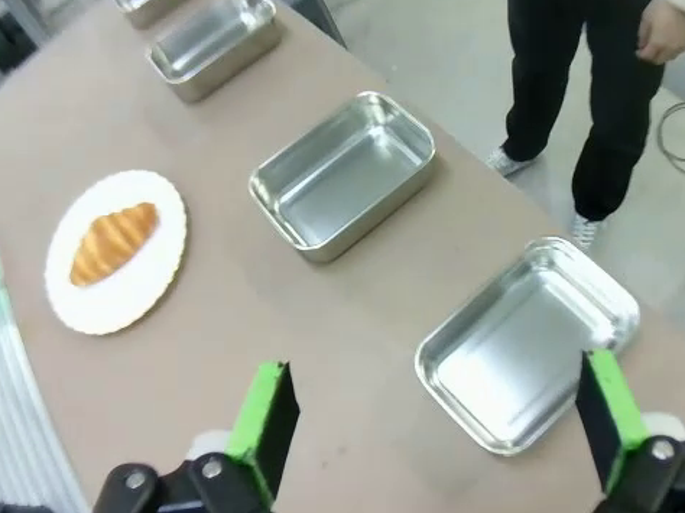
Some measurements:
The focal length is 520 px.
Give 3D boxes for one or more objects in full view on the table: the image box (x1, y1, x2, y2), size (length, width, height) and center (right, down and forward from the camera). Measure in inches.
- silver metal tray: [415, 237, 639, 455]; [7.3, 5.1, 1.8]; [6.6, 3.2, 17.7] in
- silver metal tray: [249, 92, 435, 262]; [7.4, 5.6, 2.2]; [0.3, -3.4, 22.1] in

